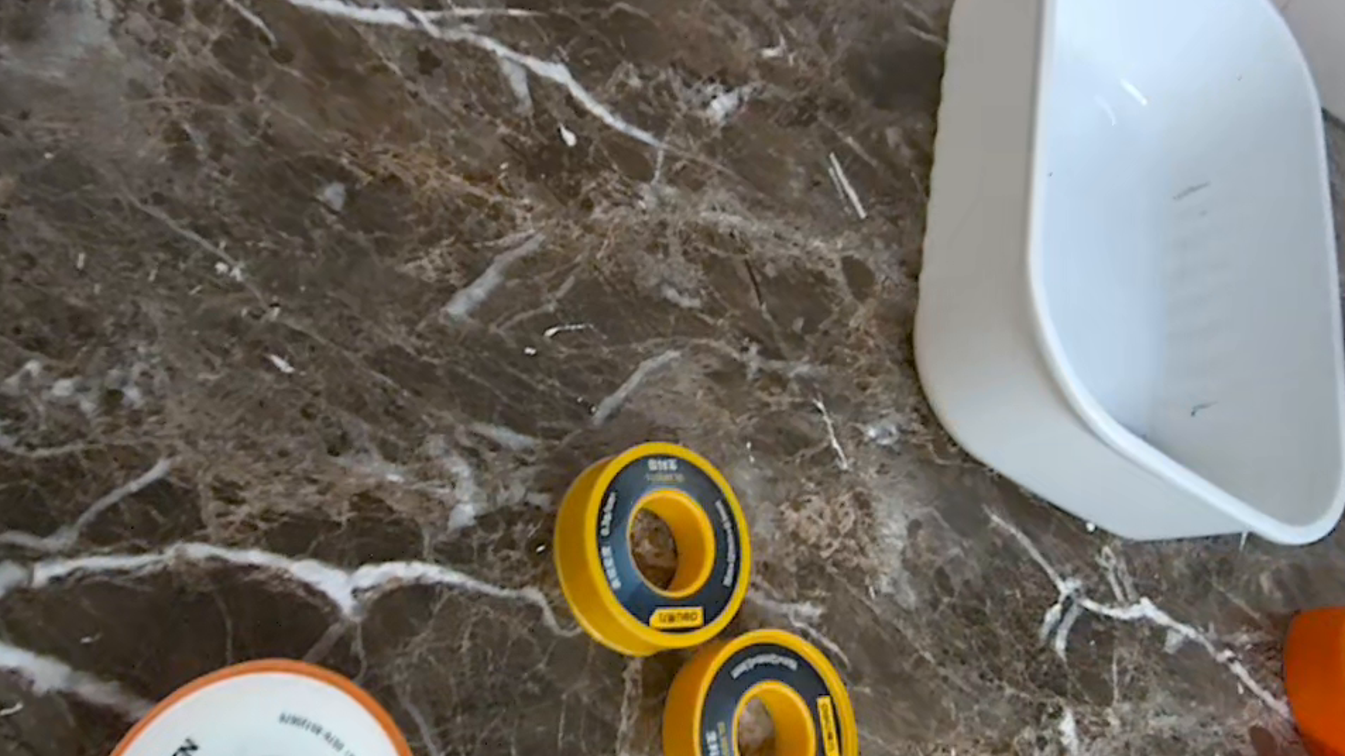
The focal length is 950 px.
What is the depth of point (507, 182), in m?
0.297
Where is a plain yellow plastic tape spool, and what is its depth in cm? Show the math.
Location: (655, 478)
Endpoints: (558, 573), (746, 526)
Size in the image = sqrt((746 - 558)^2 + (573 - 526)^2) = 194 px
Actual size ≈ 5.8 cm
Distance = focal length * actual size / size in the image = 950 * 5.8 / 194 = 28.4 cm
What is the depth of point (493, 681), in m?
0.254
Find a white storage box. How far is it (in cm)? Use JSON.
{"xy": [1126, 309], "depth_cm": 42.5}
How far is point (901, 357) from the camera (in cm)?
35.2
